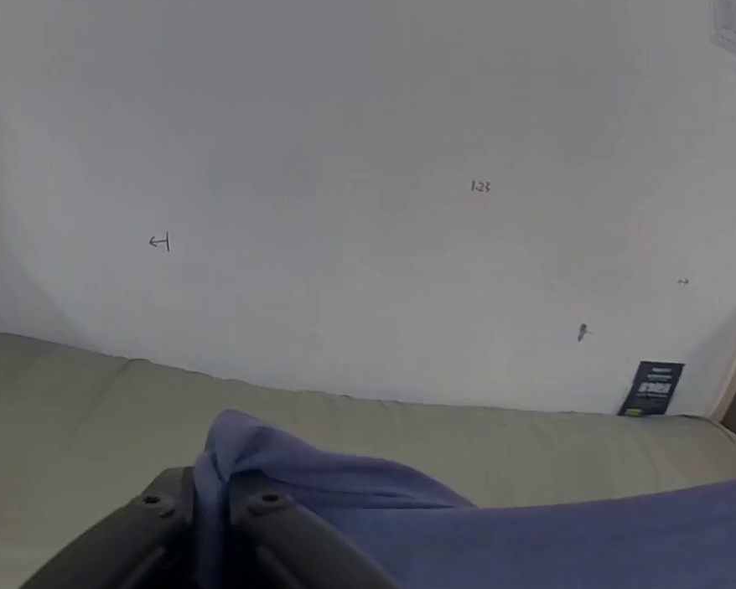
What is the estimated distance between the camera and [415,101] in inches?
34.61

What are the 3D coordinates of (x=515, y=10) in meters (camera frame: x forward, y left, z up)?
(0.823, -0.329, 0.533)

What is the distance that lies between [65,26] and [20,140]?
286 mm

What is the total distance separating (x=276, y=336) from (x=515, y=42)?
79.7 cm

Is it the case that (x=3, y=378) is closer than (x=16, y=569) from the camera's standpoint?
No

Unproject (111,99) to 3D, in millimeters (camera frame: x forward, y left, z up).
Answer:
(812, 502, 406)

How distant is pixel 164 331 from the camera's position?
1.03 meters

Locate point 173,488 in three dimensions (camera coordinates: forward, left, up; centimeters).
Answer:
(9.1, 3.9, -4.3)

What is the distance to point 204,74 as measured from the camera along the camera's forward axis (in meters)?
0.82

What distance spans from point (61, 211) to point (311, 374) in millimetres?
690

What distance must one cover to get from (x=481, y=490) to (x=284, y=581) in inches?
33.48

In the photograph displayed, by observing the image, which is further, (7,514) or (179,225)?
(179,225)

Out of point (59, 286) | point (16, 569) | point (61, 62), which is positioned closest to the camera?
point (16, 569)

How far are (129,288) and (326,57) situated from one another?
662mm

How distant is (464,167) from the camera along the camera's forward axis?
936mm

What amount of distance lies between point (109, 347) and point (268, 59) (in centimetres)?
76.9

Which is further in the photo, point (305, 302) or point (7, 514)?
point (305, 302)

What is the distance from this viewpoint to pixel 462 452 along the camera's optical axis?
3.049 ft

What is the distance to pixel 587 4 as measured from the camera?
0.82 m

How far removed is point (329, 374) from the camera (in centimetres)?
109.5

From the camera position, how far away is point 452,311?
105.5cm

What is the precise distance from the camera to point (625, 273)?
3.462 feet

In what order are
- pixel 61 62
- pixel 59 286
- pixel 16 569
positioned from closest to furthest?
pixel 16 569
pixel 61 62
pixel 59 286
